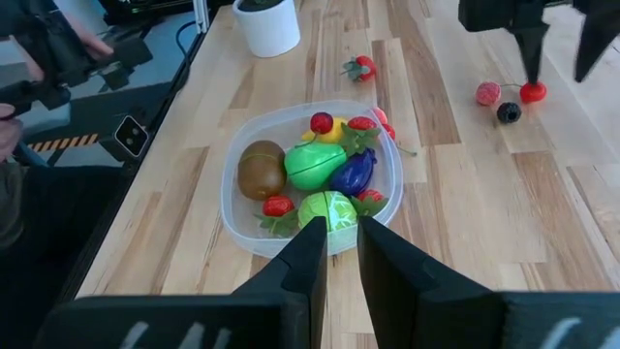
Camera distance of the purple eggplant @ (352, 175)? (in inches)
11.1 inches.
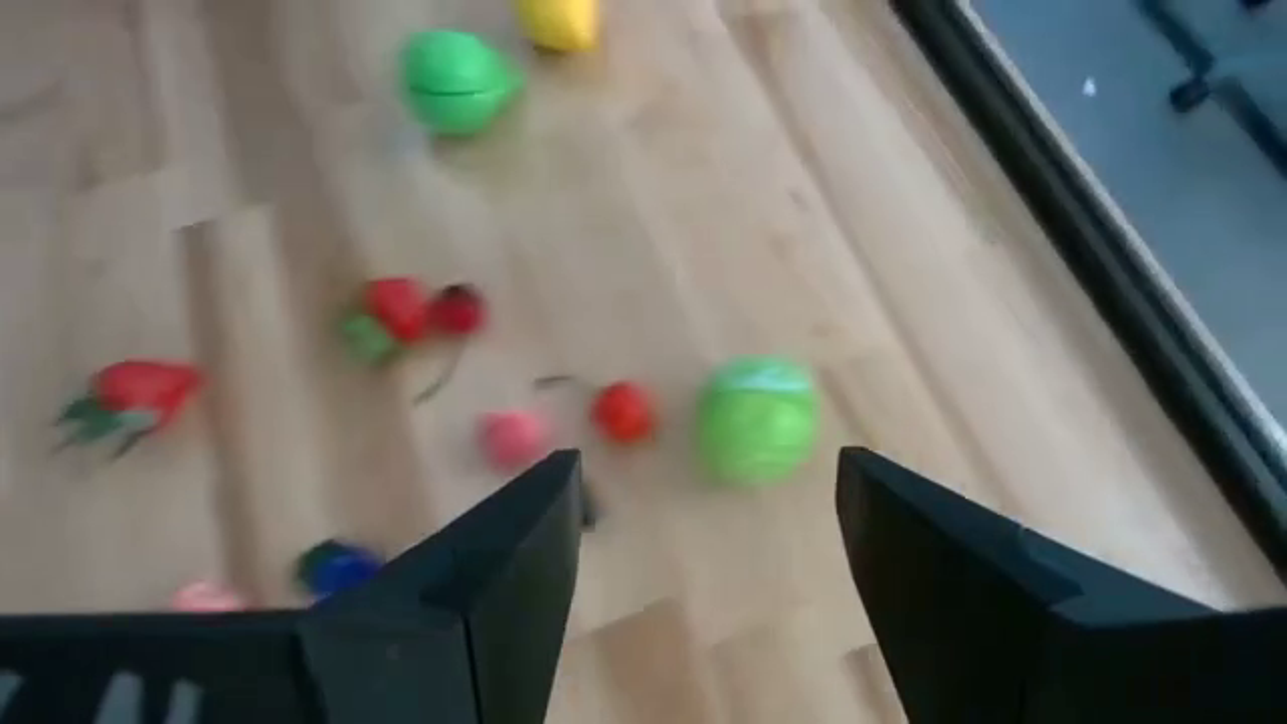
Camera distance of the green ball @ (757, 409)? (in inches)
9.8 inches.
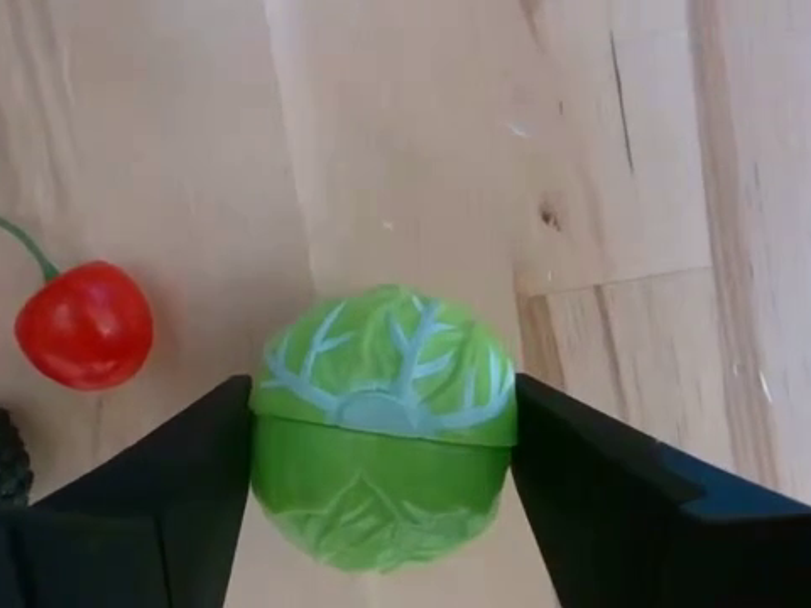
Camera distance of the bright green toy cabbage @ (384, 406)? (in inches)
3.3 inches.
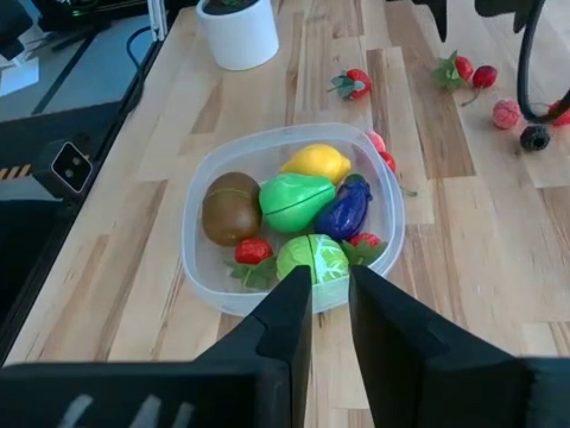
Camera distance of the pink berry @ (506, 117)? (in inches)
14.4 inches.
